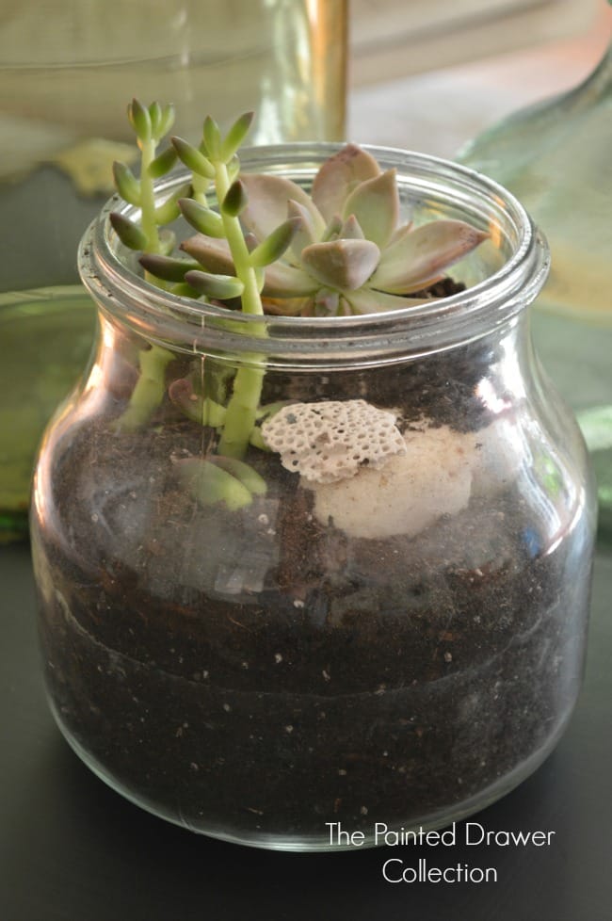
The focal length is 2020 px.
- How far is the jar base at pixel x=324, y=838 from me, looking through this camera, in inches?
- 18.6 inches
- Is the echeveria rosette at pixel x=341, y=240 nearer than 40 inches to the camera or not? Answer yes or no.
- yes
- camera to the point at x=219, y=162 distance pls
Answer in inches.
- 18.6 inches
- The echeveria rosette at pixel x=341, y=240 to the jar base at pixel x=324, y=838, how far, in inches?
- 5.5 inches
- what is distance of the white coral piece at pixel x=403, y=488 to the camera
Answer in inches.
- 17.9 inches
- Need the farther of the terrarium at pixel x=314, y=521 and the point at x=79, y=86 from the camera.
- the point at x=79, y=86
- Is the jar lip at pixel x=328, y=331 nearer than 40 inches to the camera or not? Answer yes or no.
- yes
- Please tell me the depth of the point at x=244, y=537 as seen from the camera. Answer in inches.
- 17.8 inches
